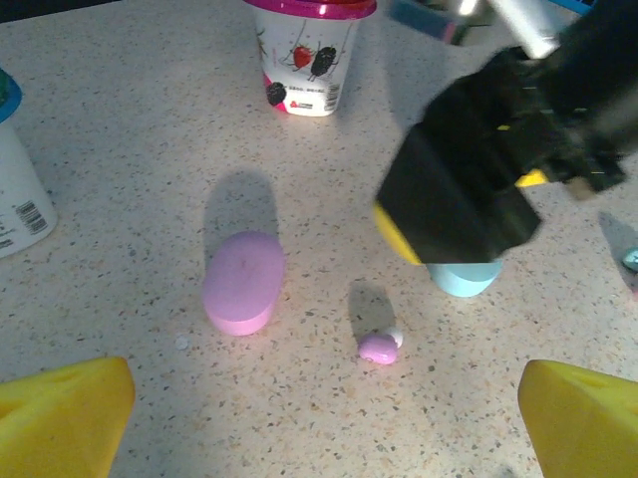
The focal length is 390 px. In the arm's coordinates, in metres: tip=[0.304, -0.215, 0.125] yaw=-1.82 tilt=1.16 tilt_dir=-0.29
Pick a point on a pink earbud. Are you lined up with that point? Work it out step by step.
Pink earbud: at (380, 348)
Where the gripper would land if lowered vertically: (300, 463)
Gap right in the image ≈ 0.038 m
Gap up in the image ≈ 0.052 m
Image right, in the arm's axes = (cos(yaw), sin(yaw)) = (cos(-1.82), sin(-1.82)) = (-0.247, -0.969)
Image up, in the arm's axes = (-sin(yaw), cos(yaw)) = (0.969, -0.247)
Move = gap right × image right + gap up × image up = 0.038 × (-0.247, -0.969) + 0.052 × (0.969, -0.247) = (0.041, -0.050) m
New position = tip + move = (0.304, -0.215) + (0.041, -0.050) = (0.345, -0.265) m
Distance to move = √(0.041² + (-0.050)²) = 0.065 m
Lined up (within 0.02 m)? 0.065 ≥ 0.02, so no
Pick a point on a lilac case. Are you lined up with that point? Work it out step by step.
Lilac case: at (244, 281)
Where the gripper would land if lowered vertically: (300, 463)
Gap right in the image ≈ -0.035 m
Gap up in the image ≈ 0.080 m
Image right, in the arm's axes = (cos(yaw), sin(yaw)) = (cos(-1.82), sin(-1.82)) = (-0.247, -0.969)
Image up, in the arm's axes = (-sin(yaw), cos(yaw)) = (0.969, -0.247)
Move = gap right × image right + gap up × image up = -0.035 × (-0.247, -0.969) + 0.080 × (0.969, -0.247) = (0.086, 0.014) m
New position = tip + move = (0.304, -0.215) + (0.086, 0.014) = (0.390, -0.201) m
Distance to move = √(0.086² + 0.014²) = 0.087 m
Lined up (within 0.02 m)? 0.087 ≥ 0.02, so no
